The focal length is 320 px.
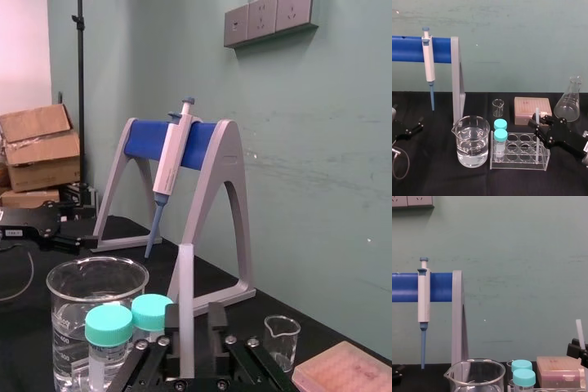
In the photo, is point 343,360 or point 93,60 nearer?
point 343,360

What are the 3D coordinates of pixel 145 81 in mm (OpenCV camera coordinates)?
(-202, -459, 1282)

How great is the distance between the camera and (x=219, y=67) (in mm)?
951

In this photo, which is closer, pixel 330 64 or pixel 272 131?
pixel 330 64

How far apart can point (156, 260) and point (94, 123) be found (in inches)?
51.63

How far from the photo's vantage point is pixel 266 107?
834 millimetres

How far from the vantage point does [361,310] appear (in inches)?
27.06

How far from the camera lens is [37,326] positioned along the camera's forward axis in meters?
0.40

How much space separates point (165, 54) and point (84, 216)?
2.788ft

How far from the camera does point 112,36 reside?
147.9 cm

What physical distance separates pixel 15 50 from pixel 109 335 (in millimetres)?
2680

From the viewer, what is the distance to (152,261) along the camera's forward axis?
0.63 meters

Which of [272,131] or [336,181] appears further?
[272,131]

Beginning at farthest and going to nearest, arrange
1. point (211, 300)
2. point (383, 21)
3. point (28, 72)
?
point (28, 72), point (383, 21), point (211, 300)

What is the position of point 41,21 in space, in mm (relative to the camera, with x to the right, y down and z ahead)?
(-1156, -1305, 2331)

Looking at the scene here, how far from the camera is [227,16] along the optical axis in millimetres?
863

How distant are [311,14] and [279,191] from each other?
39.3 centimetres

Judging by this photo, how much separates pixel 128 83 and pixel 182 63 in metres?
0.40

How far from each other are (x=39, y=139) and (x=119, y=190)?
21.45 inches

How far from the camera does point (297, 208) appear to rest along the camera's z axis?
2.588ft

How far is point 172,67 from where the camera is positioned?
1133 mm

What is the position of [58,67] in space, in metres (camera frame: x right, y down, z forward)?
(-0.991, -0.921, 2.256)

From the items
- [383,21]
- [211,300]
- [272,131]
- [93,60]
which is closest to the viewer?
[211,300]
